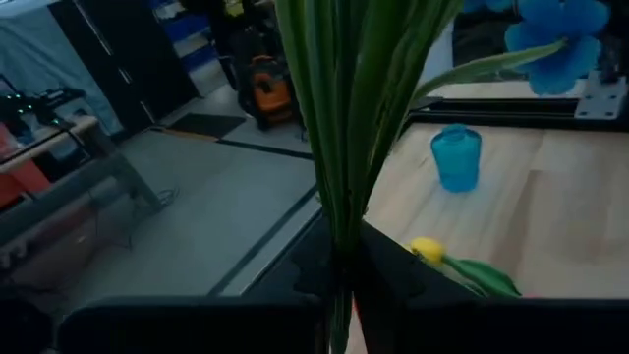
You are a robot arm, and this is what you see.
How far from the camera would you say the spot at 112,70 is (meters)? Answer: 4.45
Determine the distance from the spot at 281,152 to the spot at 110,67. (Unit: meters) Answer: 3.35
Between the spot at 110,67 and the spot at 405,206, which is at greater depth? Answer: spot at 110,67
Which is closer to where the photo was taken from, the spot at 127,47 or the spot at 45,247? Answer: spot at 45,247
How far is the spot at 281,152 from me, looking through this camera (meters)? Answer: 2.79
